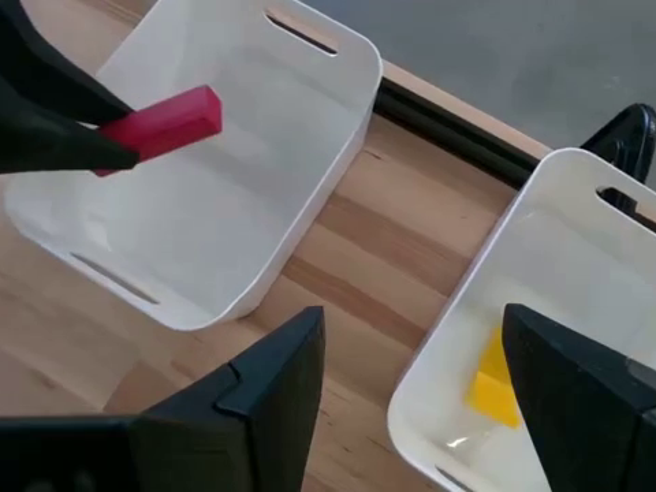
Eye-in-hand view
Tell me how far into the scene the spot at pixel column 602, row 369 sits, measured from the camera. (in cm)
Maybe 6.7cm.
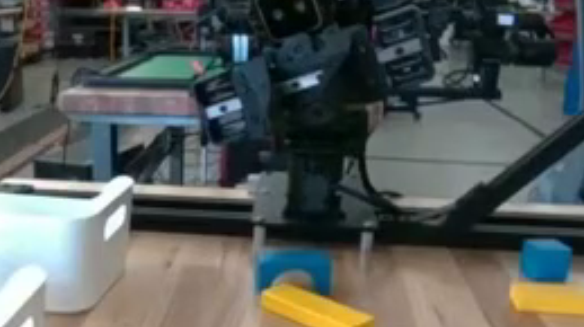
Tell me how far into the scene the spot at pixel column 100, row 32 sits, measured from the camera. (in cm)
Maybe 459.4cm.
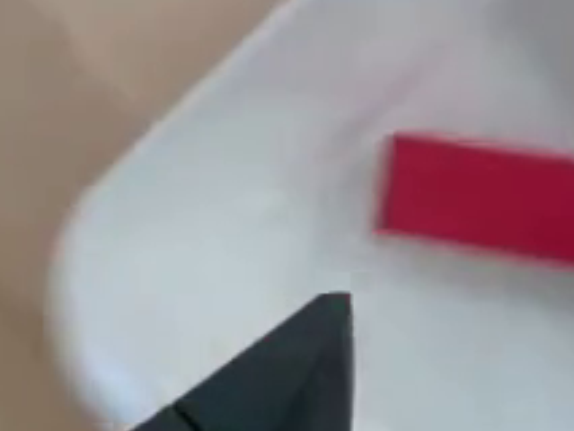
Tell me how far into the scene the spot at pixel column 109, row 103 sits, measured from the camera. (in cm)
Maybe 23.8cm.
